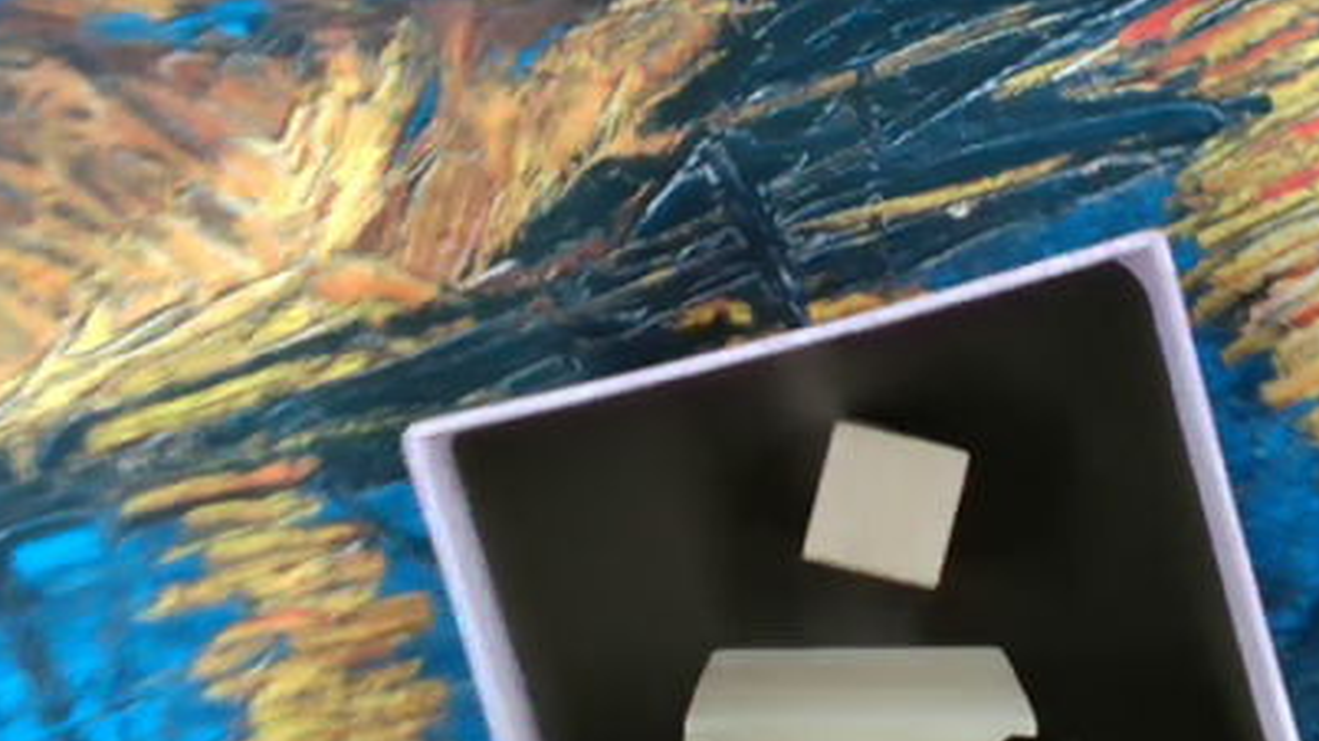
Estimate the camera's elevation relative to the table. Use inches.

13.6 inches

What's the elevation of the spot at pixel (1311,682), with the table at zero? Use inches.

0.0 inches

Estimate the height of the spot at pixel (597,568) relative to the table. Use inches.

0.6 inches

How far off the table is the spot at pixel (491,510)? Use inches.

1.1 inches

